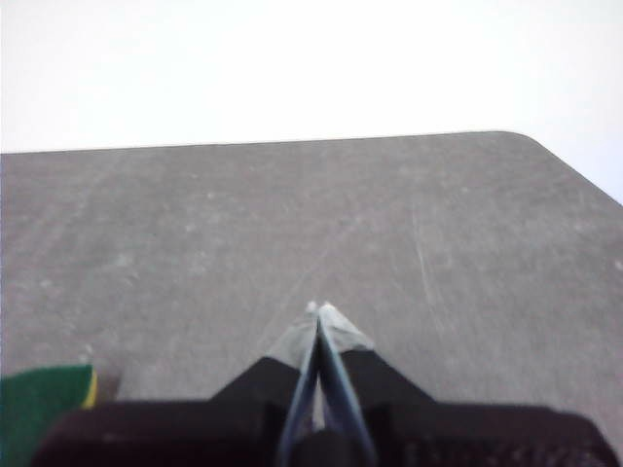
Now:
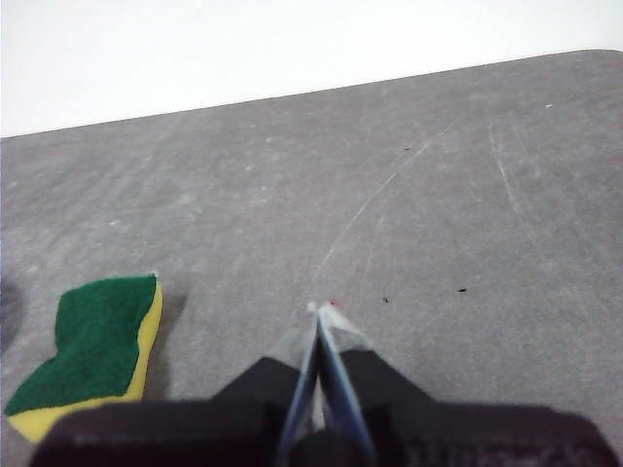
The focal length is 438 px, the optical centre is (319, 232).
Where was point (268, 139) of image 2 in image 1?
[210, 195]
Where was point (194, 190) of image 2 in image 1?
[131, 249]
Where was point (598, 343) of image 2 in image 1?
hidden
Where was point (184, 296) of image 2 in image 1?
[118, 378]
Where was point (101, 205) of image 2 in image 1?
[31, 260]
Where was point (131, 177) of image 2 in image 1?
[65, 227]
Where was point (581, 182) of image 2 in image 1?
[484, 276]
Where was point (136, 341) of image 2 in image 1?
hidden
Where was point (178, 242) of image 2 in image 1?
[114, 313]
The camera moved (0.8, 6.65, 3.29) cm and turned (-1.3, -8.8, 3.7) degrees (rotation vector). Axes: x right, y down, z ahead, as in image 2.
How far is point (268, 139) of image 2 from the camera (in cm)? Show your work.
Match in image 1: (210, 195)
Lens distortion: small
Corrected for the turn = (210, 195) rotated by (1.3, 8.8, -3.7) degrees = (277, 191)
Shift in y = 191 - 139 = 52 px
Pixels from centre = 191 - 232 = -41 px
Depth = (focal length * move down - pixels from centre * move ahead) / shift = (438 * 6.65 - (-41) * 3.29) / 52 = (2912.7 - (-134.89)) / 52 = 3047.59 / 52 = 58.6 cm
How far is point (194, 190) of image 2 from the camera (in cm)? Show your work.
Match in image 1: (131, 249)
Lens distortion: small
Corrected for the turn = (131, 249) rotated by (1.3, 8.8, -3.7) degrees = (207, 248)
Shift in y = 248 - 190 = 58 px
Pixels from centre = 248 - 232 = 16 px
Depth = (focal length * move down - pixels from centre * move ahead) / shift = (438 * 6.65 - 16 * 3.29) / 58 = (2912.7 - 52.64) / 58 = 2860.06 / 58 = 49.3 cm
